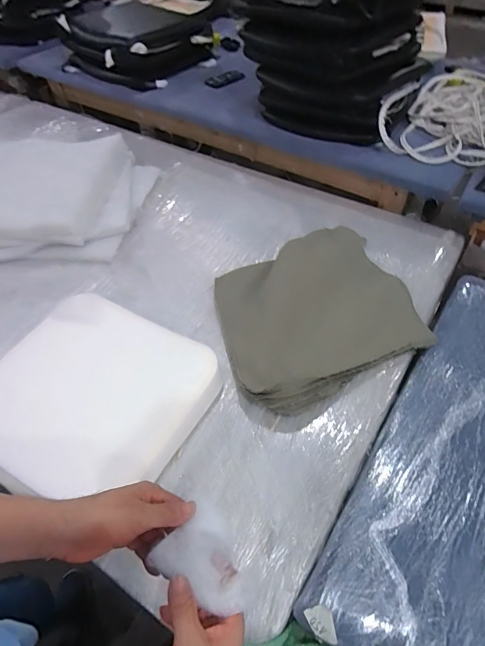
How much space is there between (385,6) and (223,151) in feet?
2.17

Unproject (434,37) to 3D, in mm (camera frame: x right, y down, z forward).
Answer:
(744, -1088, 1441)

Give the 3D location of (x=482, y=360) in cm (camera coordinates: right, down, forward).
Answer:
(53.9, 8.6, 78.6)

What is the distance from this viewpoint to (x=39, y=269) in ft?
3.72

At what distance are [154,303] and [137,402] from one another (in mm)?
315

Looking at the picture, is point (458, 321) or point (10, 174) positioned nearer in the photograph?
point (458, 321)

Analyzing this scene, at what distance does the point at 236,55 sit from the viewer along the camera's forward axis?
1.80 metres

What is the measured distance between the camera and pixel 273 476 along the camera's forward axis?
67.9 cm

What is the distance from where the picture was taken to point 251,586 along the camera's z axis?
0.38m

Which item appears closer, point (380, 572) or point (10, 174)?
point (380, 572)

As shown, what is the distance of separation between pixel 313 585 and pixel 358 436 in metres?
0.28

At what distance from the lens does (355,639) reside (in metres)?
0.51

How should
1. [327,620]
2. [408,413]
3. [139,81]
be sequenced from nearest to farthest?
[327,620] → [408,413] → [139,81]

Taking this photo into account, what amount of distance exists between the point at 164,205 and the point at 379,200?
2.341ft

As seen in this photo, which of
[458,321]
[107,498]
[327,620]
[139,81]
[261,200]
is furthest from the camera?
[139,81]

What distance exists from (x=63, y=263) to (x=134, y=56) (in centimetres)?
91.7

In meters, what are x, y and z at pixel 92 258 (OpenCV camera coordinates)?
(-0.434, -0.181, 1.131)

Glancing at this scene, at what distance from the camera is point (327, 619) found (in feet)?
1.74

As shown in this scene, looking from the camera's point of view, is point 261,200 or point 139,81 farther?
point 139,81

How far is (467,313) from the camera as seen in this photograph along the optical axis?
0.87m

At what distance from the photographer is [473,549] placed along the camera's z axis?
56.3 cm

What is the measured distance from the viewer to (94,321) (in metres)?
0.93

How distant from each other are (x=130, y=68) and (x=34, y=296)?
1.04 m
